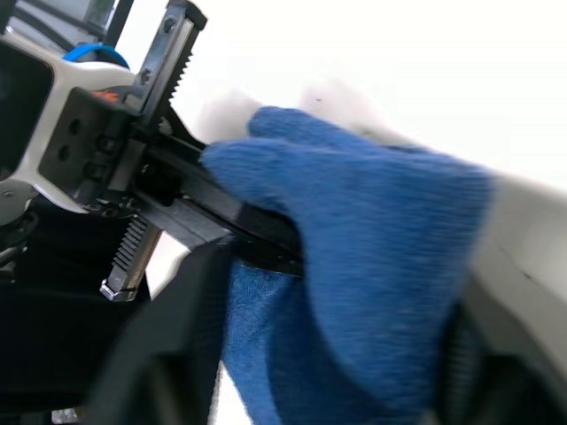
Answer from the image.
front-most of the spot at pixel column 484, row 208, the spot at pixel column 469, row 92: The spot at pixel column 484, row 208.
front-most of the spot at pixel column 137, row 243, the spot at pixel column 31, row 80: The spot at pixel column 31, row 80.
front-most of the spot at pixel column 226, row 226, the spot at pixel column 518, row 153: The spot at pixel column 518, row 153.
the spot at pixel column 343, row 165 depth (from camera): 7 cm.
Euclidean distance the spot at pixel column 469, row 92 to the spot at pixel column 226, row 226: 8 cm.
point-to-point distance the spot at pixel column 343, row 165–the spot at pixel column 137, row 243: 10 cm.
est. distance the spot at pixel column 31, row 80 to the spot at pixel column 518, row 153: 15 cm.
